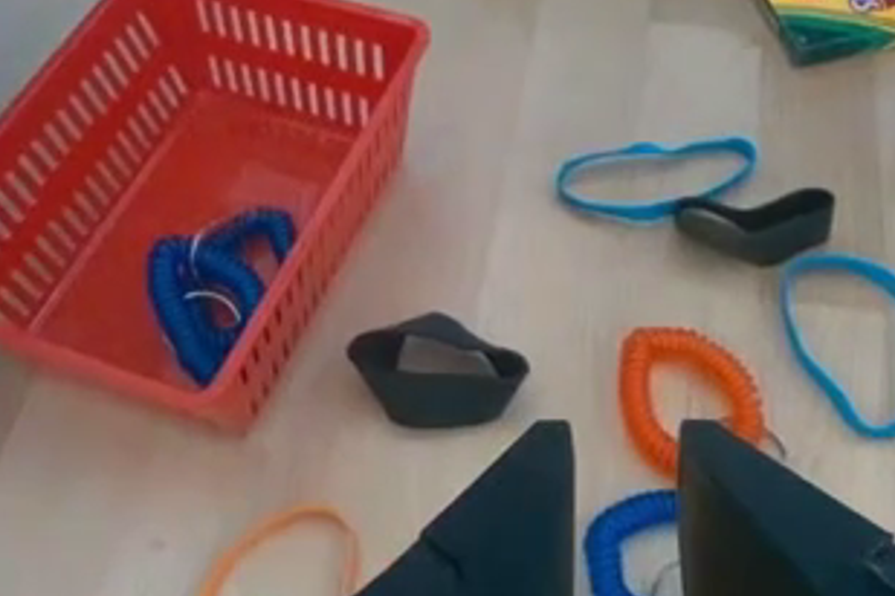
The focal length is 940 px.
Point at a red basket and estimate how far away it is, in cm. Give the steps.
Position in the image: (73, 149)
Endpoints: (13, 104), (351, 242)
Span in the image = √((351 − 13)² + (242 − 104)²) = 365 px
Real span ≈ 11.4 cm
Depth = focal length × real span ÷ span in the image = 940 × 11.4 ÷ 365 = 29.4 cm
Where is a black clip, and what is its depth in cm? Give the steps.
Position in the image: (438, 374)
Endpoints: (357, 371), (528, 371)
Span in the image = 528 − 357 = 171 px
Real span ≈ 5.4 cm
Depth = focal length × real span ÷ span in the image = 940 × 5.4 ÷ 171 = 29.7 cm
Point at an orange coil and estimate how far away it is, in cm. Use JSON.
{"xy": [693, 386], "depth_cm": 30.9}
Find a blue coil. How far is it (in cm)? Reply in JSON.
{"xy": [629, 559], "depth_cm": 27.9}
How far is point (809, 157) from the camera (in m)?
0.361
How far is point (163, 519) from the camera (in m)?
0.285
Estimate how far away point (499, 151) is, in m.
0.361
